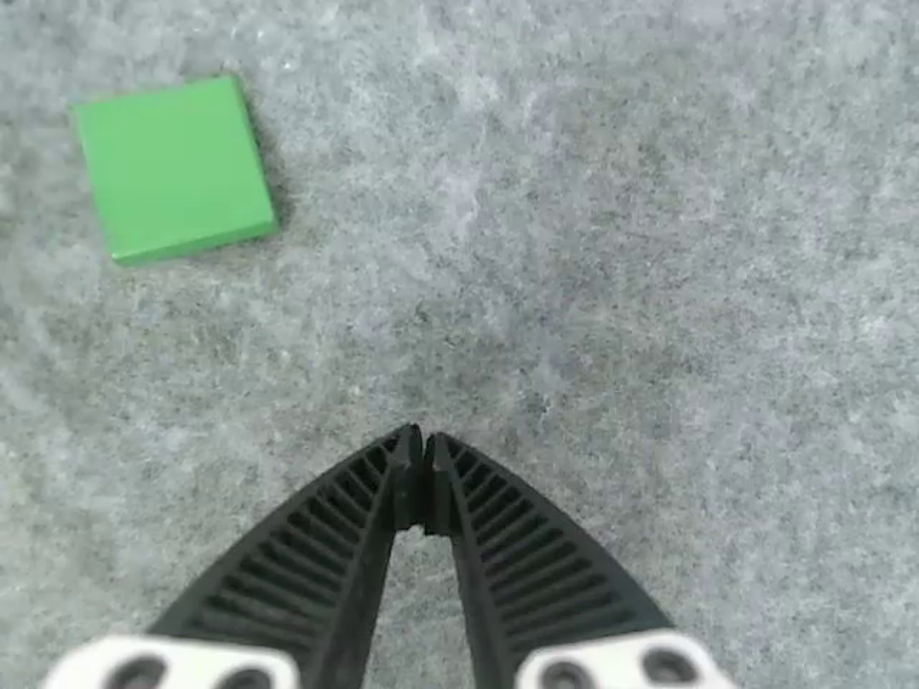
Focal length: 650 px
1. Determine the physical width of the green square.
Approx. 4 cm.
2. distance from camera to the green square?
Approx. 14 cm.
